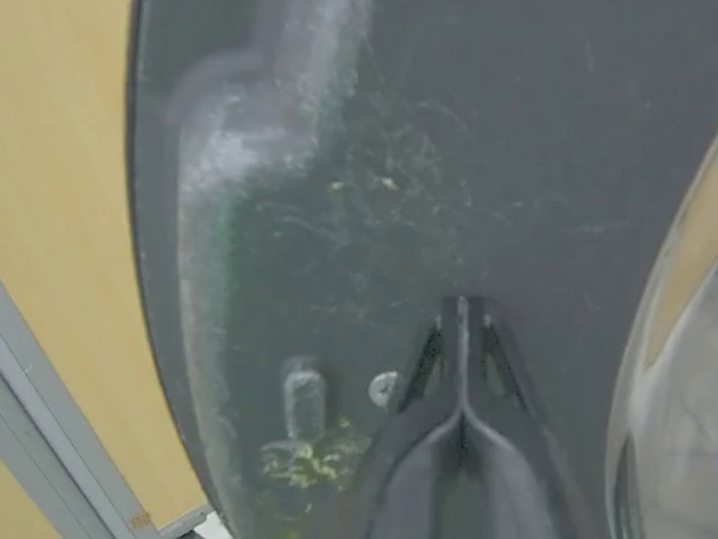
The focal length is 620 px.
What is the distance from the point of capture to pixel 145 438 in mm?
667

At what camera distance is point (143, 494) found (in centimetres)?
68.8

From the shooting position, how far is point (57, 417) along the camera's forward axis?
622mm

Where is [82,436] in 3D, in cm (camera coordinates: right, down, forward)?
(-26.0, 15.9, 63.9)

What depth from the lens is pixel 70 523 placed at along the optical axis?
66.6 centimetres

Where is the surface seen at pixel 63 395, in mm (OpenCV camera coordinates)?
(-268, 116, 619)

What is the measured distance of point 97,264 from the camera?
1.954 ft

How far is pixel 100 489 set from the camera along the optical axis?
66.7 cm

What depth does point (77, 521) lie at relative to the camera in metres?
0.670

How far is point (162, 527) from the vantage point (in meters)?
0.713

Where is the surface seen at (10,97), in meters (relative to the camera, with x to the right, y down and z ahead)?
(-0.263, -0.131, 0.523)

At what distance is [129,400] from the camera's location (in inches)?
25.48
